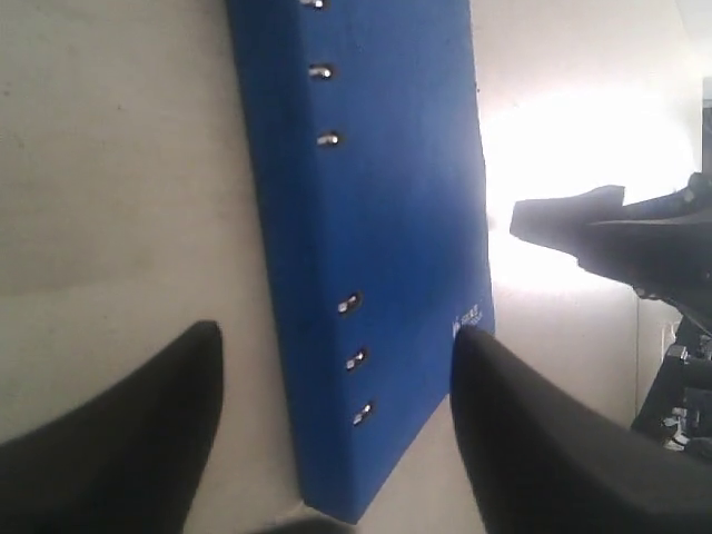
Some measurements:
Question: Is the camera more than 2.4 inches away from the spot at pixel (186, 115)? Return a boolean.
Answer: True

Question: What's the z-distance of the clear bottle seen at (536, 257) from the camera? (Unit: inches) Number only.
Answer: Clear bottle not found.

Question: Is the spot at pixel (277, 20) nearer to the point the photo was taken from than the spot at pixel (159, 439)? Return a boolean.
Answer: False

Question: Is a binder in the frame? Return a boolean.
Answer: True

